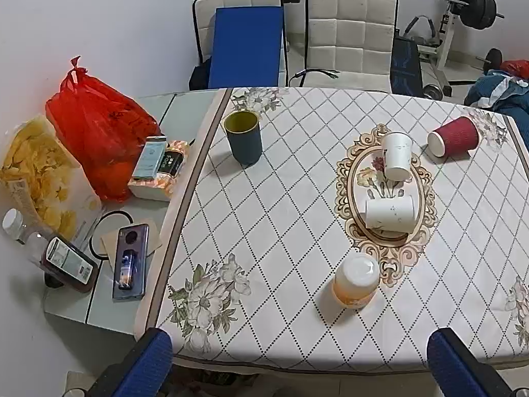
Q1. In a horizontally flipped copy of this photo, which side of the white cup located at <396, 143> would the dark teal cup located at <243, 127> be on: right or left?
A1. Right.

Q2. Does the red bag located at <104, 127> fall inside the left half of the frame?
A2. Yes.

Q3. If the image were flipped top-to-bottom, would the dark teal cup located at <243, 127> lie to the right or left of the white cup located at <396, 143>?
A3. Left.

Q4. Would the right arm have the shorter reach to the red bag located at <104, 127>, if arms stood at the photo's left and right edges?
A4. No.

